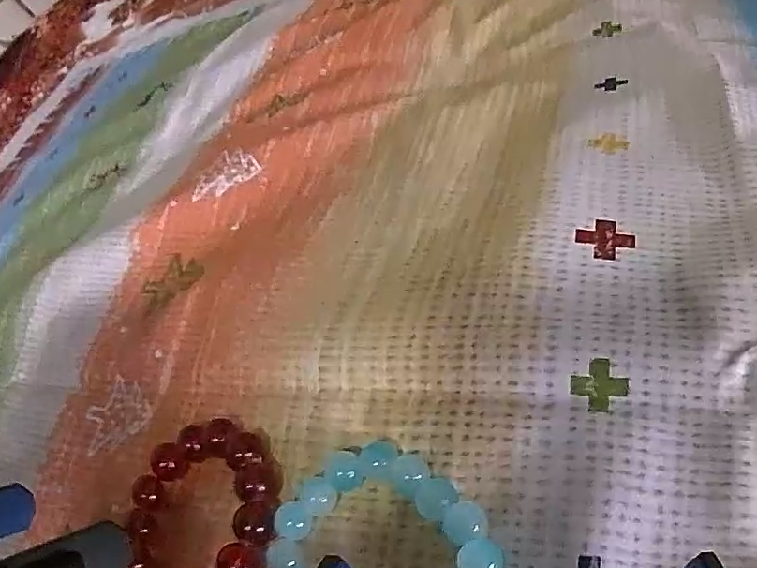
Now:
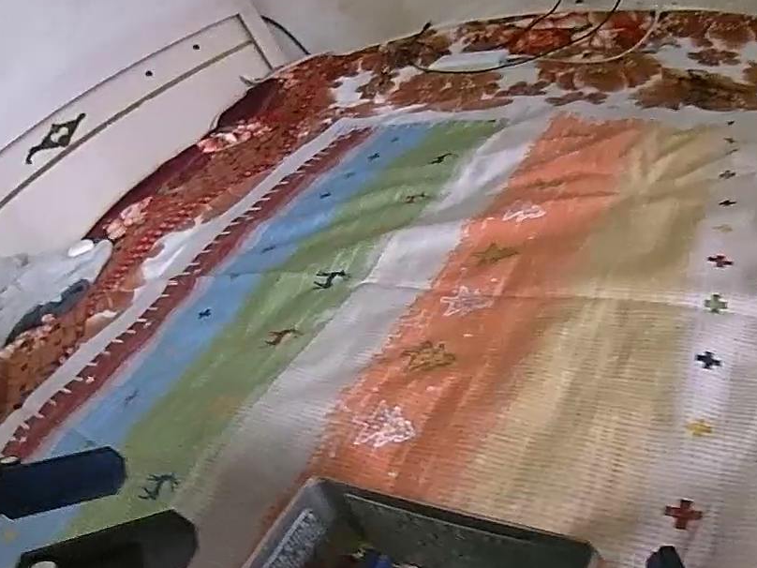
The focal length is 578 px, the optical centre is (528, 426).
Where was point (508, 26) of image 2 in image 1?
out of view
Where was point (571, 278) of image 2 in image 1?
[282, 333]
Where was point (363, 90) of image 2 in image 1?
[115, 14]
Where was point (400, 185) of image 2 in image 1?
[95, 156]
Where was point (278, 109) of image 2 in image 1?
[28, 68]
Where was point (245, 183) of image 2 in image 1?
out of view
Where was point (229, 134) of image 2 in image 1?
out of view
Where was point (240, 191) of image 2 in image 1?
out of view
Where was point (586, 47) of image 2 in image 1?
out of view
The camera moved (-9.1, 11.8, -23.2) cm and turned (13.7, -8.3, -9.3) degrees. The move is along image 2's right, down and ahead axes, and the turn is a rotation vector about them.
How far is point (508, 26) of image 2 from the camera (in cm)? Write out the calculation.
In image 1: out of view, so can't triangulate
Depth: about 92.5 cm
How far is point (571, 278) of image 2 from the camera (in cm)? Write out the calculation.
In image 1: (282, 333)
Lens distortion: too large to triangulate
Depth: about 44.1 cm
